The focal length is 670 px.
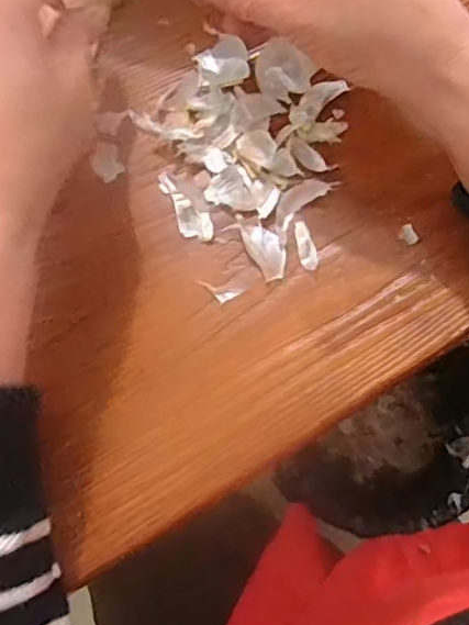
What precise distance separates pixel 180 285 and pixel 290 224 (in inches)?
2.45

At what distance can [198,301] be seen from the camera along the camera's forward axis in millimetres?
329

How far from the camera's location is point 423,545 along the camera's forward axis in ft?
2.086

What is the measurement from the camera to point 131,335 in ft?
1.076

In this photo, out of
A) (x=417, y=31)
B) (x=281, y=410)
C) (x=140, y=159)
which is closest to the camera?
(x=417, y=31)

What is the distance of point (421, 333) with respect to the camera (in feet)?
1.040

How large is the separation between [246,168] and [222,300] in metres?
0.070

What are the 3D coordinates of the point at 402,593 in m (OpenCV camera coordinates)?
(0.135, 0.225, 0.524)

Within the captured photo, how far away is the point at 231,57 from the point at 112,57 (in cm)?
6.5

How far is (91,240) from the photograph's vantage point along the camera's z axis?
0.346 m

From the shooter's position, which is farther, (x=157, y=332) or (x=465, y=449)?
(x=465, y=449)

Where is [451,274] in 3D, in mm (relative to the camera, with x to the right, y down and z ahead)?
(107, -19, 319)

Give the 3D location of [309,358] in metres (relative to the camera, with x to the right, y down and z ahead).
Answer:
(0.036, 0.022, 0.320)

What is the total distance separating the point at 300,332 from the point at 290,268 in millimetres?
32

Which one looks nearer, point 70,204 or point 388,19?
point 388,19

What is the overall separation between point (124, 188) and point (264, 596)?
34.1 centimetres

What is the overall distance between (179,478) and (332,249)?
0.132 meters

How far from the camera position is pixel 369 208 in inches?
13.21

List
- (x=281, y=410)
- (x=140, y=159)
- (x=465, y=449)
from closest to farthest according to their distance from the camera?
(x=281, y=410) → (x=140, y=159) → (x=465, y=449)

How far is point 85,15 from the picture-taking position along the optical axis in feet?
1.005

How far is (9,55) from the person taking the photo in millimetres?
253

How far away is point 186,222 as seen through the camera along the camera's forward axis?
1.112 ft
